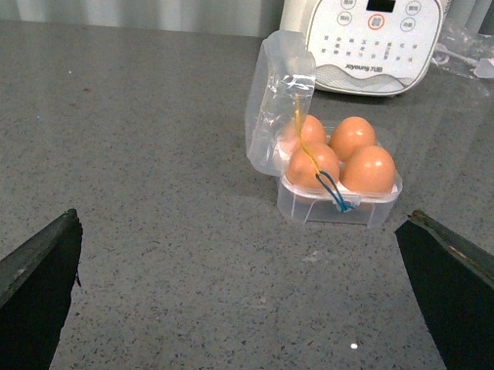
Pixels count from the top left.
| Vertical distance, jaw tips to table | 6.3 in. |
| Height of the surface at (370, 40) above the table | 3.6 in. |
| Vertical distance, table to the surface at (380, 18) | 4.7 in. |
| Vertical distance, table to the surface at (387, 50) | 3.2 in. |
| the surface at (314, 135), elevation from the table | 2.3 in. |
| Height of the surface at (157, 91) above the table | 0.0 in. |
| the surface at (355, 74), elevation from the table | 1.8 in. |
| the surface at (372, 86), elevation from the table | 1.3 in. |
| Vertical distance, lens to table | 9.1 in. |
